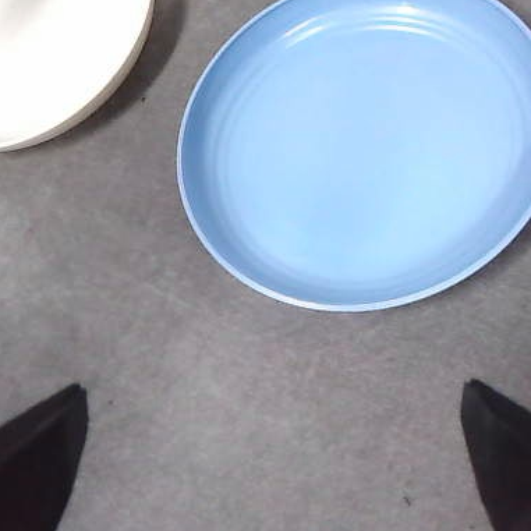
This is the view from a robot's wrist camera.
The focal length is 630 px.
### Robot self-check: advance 200 millimetres in gripper direction; still short of the white plate at [27, 29]? Return a boolean.
true

### gripper cam: up or down to line up with the white plate at [27, 29]? Answer in a sentence.
In the camera picture, the jaws need to travel toward the white plate at [27, 29] by going up.

### What side-to-side motion aligns the claw with the blue plate at [370, 134] (millimeters)? Answer in a sentence.
Taken left-right from the claw, the blue plate at [370, 134] is located 53 millimetres right.

### How far in front of the end effector tip, along its axis, is the blue plate at [370, 134] (millimeters)? Answer in a sentence.
The along-axis distance from the fingertips to the blue plate at [370, 134] works out to 245 millimetres.

### Does the end effector have to travel left to line up with the white plate at [27, 29]? Return a boolean.
true

### How far should the fingers shift up or down, in the wrist frame, to be in line with the blue plate at [370, 134] (millimeters)? Answer in a sentence.
Seen from the wrist camera, the blue plate at [370, 134] sits off the gripper axis vertically, at 7 millimetres up.

